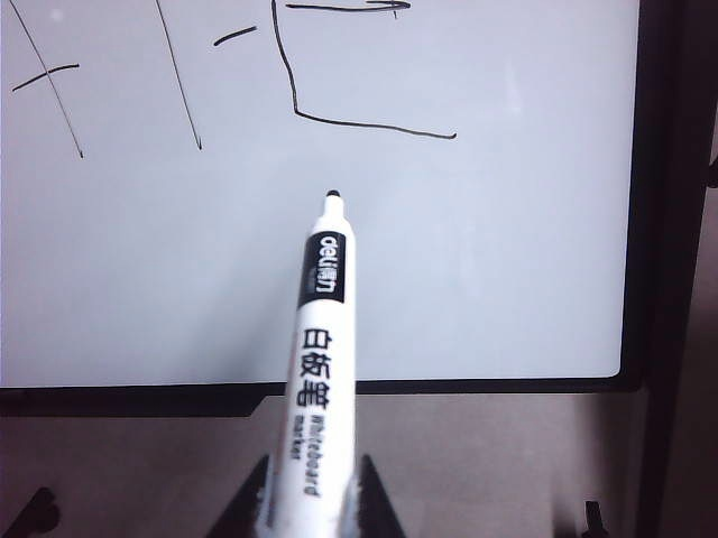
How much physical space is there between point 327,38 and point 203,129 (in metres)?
0.107

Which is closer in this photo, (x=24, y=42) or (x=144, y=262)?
(x=24, y=42)

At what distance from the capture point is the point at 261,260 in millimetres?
402

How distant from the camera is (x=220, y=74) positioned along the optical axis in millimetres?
324

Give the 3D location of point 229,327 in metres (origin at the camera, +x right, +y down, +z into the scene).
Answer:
(-0.120, 0.053, 0.450)

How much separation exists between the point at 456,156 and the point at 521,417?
25.4 centimetres

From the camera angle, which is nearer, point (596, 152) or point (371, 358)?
point (596, 152)

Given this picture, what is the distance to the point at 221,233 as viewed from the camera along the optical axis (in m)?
0.394

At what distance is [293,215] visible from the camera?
0.374m

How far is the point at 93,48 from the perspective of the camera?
32.9 centimetres

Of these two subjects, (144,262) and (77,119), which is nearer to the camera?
(77,119)

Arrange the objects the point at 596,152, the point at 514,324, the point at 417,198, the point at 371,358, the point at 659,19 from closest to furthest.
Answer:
the point at 659,19 < the point at 596,152 < the point at 417,198 < the point at 514,324 < the point at 371,358

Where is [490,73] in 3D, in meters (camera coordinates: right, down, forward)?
(0.073, -0.112, 0.296)

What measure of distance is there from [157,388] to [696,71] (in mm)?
505

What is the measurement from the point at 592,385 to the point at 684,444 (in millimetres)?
93

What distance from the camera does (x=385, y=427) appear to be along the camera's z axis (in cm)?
49.7

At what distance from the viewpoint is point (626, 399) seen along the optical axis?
0.419 meters

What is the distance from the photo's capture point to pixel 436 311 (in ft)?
1.315

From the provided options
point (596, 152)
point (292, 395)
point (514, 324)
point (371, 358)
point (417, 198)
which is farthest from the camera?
point (371, 358)

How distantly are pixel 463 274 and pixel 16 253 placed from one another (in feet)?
1.248

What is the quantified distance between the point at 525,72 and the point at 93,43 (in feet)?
0.883

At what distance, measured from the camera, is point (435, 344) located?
0.420 m

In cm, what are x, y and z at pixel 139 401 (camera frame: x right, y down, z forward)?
(-22.3, 13.3, 50.7)
